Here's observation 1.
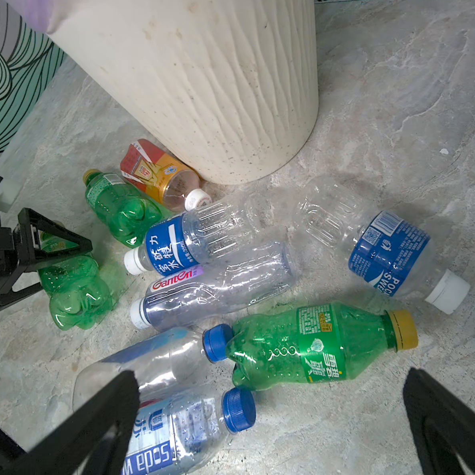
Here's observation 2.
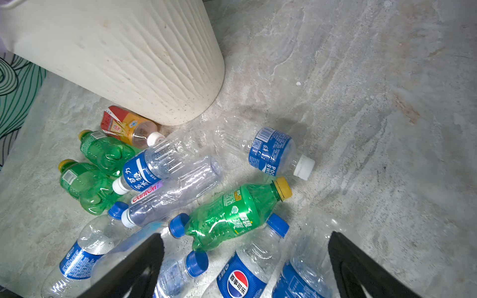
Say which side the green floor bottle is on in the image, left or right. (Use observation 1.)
right

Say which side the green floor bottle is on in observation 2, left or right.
left

